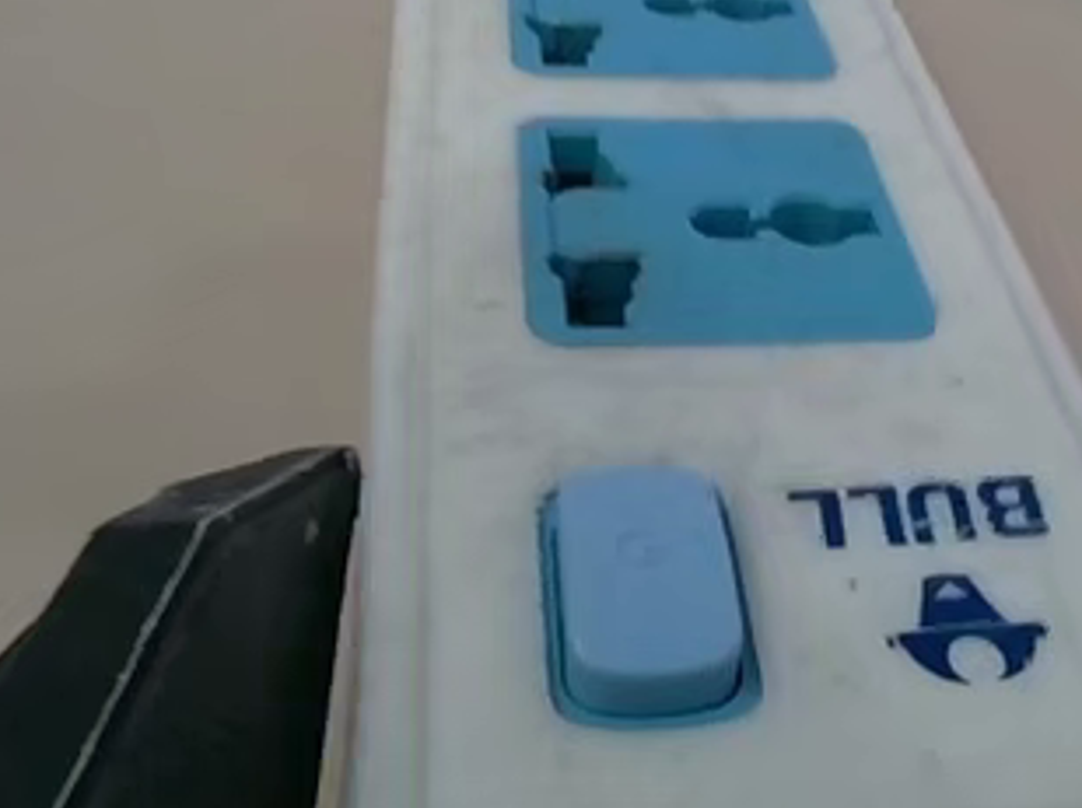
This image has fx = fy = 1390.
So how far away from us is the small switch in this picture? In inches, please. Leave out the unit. 3
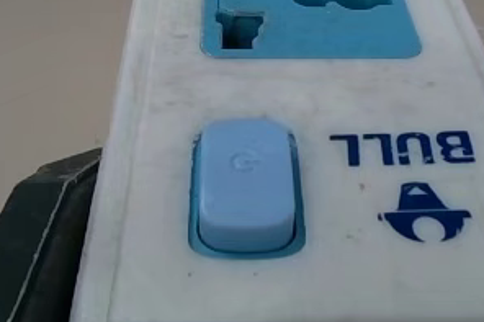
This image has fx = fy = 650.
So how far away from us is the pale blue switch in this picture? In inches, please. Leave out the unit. 3
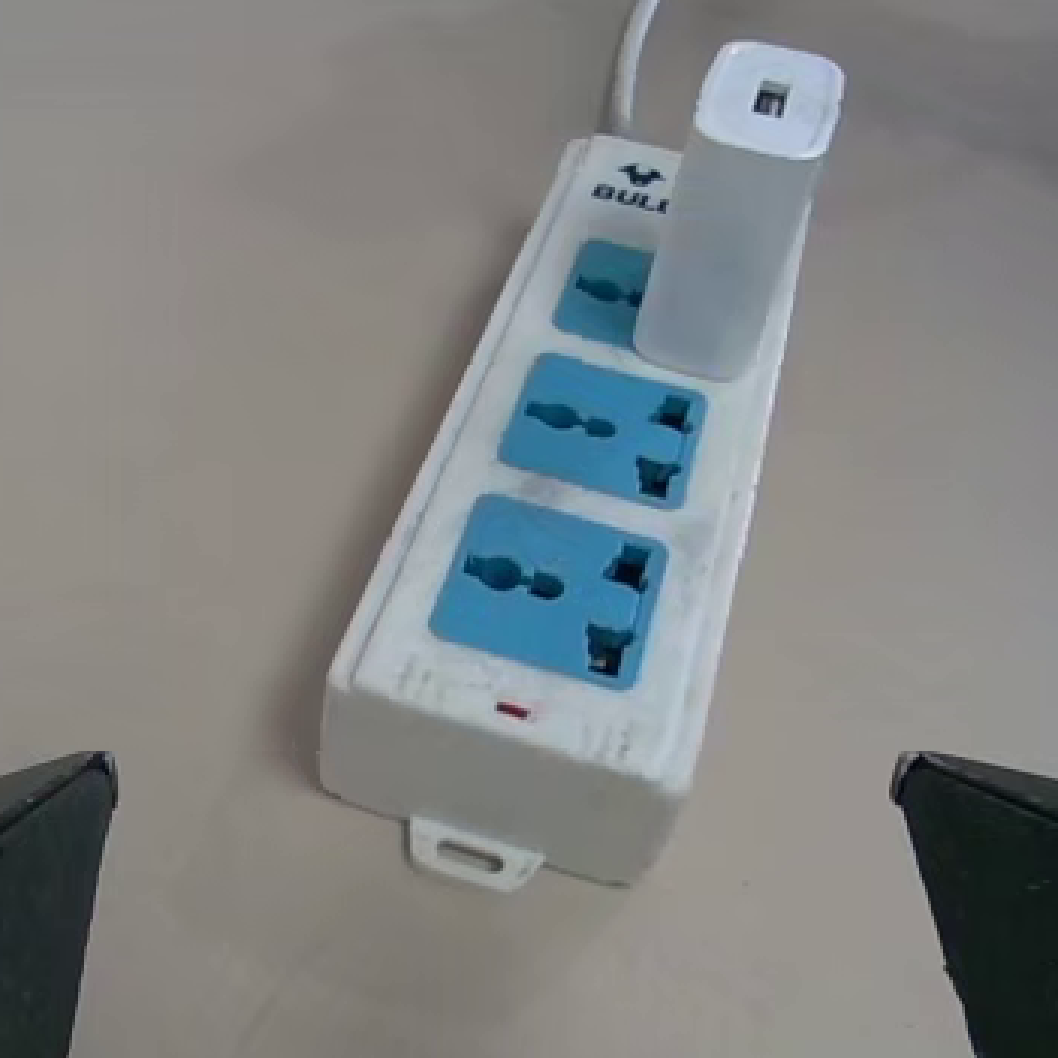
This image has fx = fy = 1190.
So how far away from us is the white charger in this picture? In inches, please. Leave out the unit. 8
